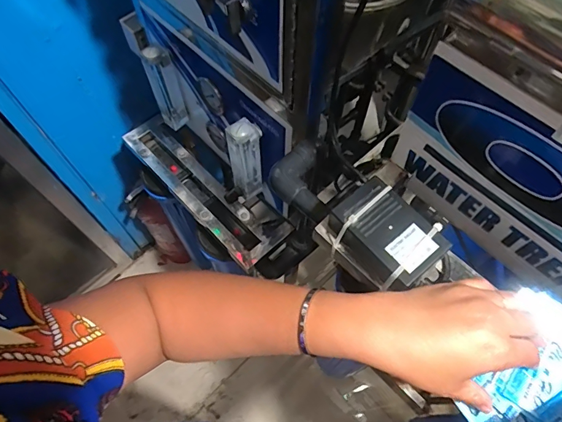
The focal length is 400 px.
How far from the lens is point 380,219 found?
0.366m

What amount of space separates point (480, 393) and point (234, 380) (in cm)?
112.7

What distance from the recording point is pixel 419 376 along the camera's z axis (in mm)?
284

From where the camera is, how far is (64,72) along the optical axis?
90.1 cm

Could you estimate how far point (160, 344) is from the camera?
0.333 meters

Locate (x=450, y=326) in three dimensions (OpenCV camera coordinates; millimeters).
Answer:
(121, 82, 285)

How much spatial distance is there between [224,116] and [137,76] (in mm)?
404

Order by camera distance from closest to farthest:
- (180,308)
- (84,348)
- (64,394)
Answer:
(64,394) → (84,348) → (180,308)

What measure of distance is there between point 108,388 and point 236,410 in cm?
113.5

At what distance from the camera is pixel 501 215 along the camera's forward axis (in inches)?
14.49

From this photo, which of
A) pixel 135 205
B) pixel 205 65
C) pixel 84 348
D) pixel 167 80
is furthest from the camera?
pixel 135 205

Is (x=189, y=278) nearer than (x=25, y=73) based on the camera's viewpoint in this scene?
Yes

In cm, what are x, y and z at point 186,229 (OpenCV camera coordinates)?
(-24.4, 4.7, 102.5)

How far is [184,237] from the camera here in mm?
1062

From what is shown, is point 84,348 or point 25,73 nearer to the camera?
point 84,348

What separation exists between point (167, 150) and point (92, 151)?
1.039ft

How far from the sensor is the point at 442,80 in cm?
32.6

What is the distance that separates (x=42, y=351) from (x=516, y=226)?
38.5 centimetres

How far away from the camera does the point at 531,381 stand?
324 mm

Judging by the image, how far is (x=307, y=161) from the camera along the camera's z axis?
487 mm

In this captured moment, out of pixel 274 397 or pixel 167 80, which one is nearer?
pixel 167 80

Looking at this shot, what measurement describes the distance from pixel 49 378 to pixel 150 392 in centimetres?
116.2

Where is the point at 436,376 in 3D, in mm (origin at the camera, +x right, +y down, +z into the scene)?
(111, 118, 283)
